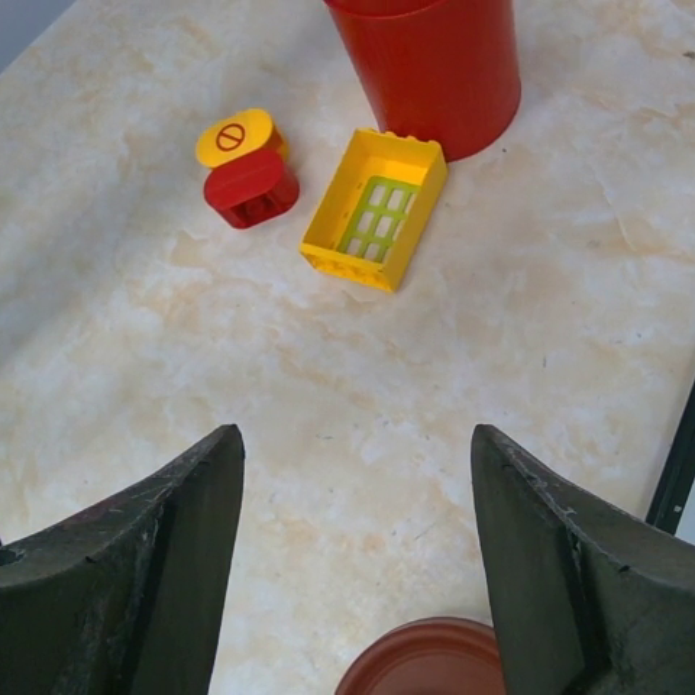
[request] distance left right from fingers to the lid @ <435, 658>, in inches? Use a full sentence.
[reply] With respect to the gripper tips, the lateral displacement of the lid @ <435, 658> is 1.3 inches to the right.
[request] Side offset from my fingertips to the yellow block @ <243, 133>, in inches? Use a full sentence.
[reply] To be in line with the yellow block @ <243, 133>, the fingertips should slide 3.6 inches to the left.
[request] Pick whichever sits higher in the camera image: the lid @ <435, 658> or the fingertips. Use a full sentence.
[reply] In the camera image, the fingertips appear higher than the lid @ <435, 658>.
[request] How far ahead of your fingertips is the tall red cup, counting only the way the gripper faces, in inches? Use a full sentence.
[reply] For the fingertips to be even with the tall red cup, the arm must advance 10.8 inches.
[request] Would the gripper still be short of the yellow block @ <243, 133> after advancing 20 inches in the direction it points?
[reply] no
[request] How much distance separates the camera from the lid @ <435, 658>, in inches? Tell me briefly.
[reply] The lid @ <435, 658> is at a depth of 11.4 inches.
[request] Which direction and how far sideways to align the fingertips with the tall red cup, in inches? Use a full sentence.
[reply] To line the gripper up with the tall red cup, it needs to move 1.4 inches to the right.
